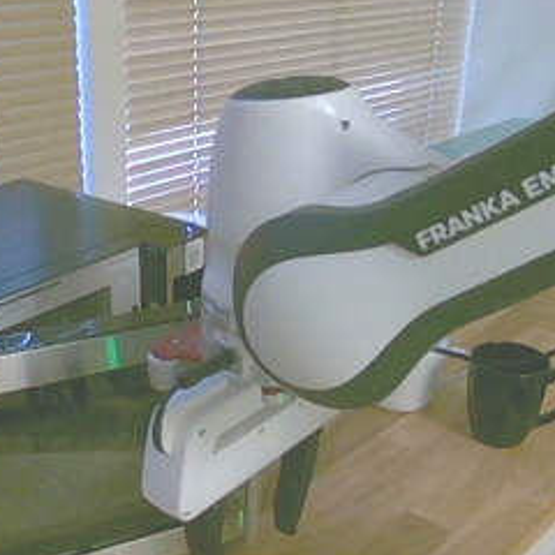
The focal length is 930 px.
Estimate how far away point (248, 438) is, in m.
0.59
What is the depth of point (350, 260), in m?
0.41
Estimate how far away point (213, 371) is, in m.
0.56
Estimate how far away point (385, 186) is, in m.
0.47
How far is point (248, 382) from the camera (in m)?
0.57
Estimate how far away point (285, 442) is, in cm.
62.7
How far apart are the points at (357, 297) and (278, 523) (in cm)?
35.0
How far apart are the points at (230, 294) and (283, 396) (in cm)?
7.9
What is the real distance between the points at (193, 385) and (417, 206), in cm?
20.0
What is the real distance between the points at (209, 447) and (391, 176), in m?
0.19
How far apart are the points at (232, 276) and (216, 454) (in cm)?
11.0
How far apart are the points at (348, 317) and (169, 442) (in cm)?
17.7
